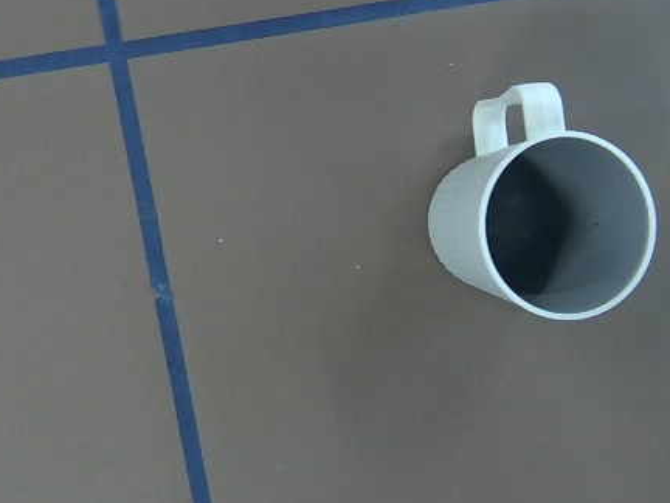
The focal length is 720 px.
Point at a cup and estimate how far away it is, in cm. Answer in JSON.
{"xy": [543, 221], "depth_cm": 41.0}
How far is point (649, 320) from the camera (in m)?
0.421
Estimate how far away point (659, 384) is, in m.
0.422
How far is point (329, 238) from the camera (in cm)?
40.5
